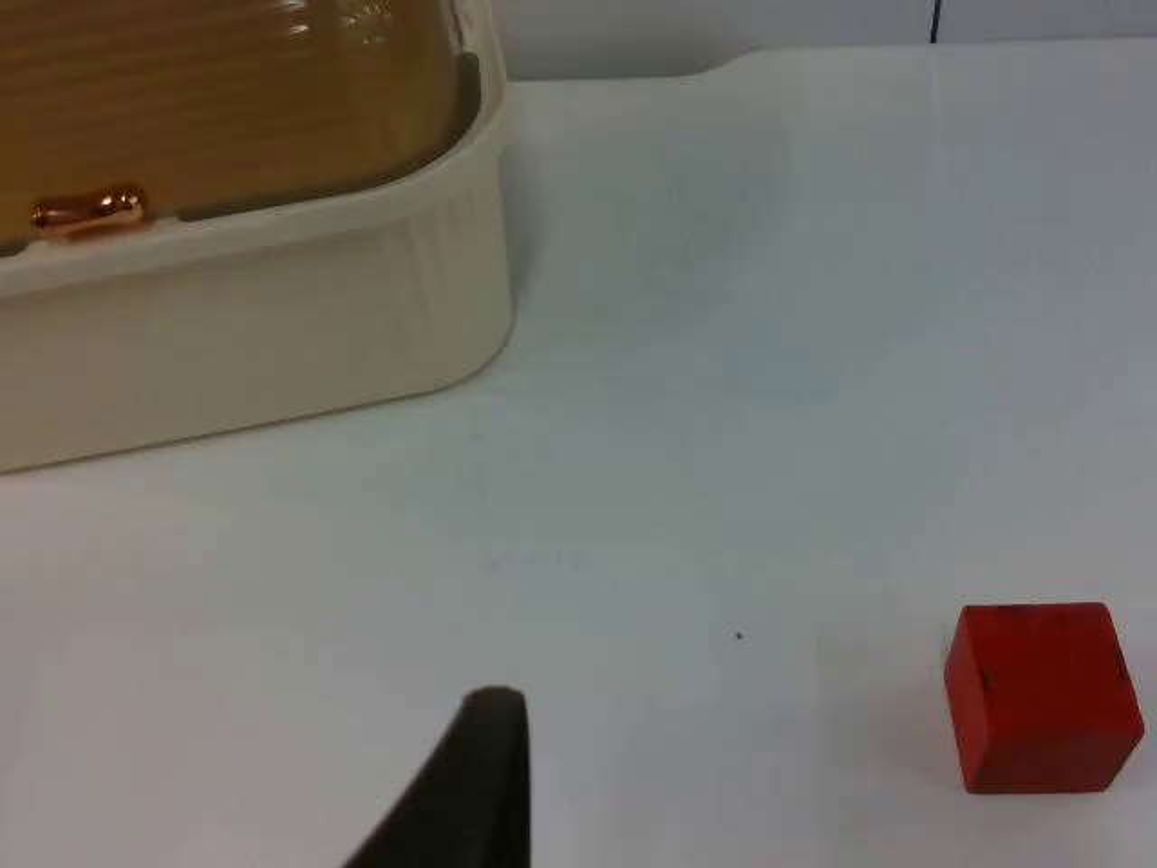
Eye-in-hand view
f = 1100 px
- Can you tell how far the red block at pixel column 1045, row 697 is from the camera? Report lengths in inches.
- approximately 14 in
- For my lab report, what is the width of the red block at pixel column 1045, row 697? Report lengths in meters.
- approximately 0.07 m
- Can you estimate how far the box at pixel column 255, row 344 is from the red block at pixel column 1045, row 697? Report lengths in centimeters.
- approximately 35 cm
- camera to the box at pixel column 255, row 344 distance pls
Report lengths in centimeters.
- approximately 50 cm
